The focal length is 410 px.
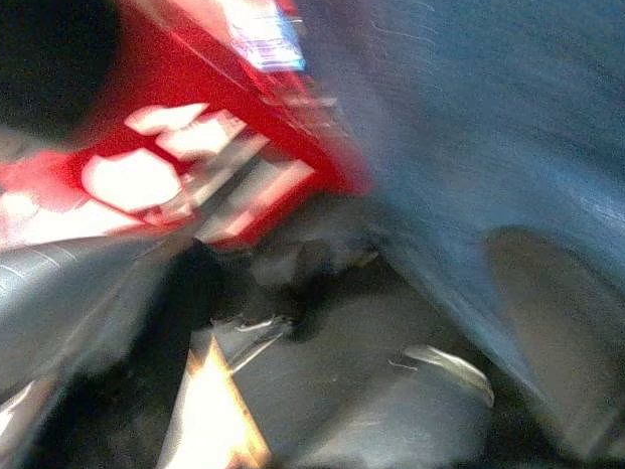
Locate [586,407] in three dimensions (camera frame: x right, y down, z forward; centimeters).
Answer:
(4.4, 2.8, 6.6)

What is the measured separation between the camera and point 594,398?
65 mm

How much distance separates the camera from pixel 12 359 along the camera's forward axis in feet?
0.251

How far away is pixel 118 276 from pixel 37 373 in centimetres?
2.1

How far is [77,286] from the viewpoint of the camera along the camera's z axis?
0.082 m

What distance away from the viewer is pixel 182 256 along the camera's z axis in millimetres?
86

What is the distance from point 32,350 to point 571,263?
10.4 cm

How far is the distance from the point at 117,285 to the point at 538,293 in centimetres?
8.4

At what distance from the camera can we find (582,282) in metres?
0.076

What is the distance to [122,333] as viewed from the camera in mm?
71

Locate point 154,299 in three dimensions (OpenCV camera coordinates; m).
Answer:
(-0.030, 0.012, 0.076)

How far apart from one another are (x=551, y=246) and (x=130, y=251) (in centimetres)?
9.1

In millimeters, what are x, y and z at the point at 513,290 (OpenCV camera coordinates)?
(44, 12, 89)

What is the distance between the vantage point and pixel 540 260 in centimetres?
8.7

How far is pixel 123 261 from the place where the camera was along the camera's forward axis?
8.4 centimetres

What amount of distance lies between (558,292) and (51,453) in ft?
0.299

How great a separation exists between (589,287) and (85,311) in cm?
9.3

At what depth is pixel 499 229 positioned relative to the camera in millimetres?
104
